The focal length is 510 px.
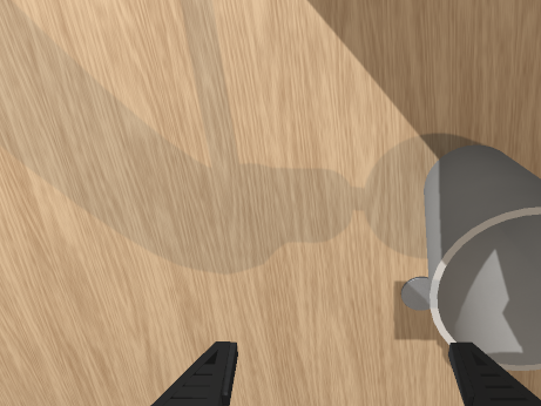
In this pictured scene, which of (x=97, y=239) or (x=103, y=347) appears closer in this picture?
(x=97, y=239)

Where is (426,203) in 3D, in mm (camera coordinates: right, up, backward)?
(82, 0, -266)

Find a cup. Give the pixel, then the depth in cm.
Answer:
(519, 264), 25.7 cm

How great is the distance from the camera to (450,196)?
0.23m

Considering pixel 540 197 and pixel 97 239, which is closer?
pixel 540 197

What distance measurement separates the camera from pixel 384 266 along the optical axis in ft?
1.05

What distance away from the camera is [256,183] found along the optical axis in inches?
12.14

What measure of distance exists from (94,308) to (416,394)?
0.774 feet

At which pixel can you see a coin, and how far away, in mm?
[417, 293], 323 mm

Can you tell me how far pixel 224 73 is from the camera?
283 millimetres

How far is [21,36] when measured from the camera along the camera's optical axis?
0.29 meters

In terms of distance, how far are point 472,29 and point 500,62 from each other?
23mm

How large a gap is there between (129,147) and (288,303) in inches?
5.60

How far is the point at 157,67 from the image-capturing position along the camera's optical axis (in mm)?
287

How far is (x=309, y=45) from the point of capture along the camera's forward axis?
0.27m

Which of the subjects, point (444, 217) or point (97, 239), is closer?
point (444, 217)

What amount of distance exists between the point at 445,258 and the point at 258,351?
0.20 metres

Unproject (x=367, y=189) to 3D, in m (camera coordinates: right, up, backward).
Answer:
(0.058, 0.008, -0.300)

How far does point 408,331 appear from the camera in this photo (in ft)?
1.11
